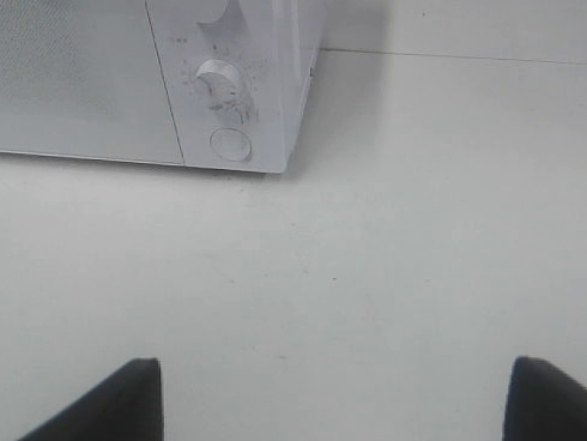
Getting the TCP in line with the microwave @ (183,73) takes 4 in left and 1 in up.
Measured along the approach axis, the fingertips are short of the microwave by 15 in.
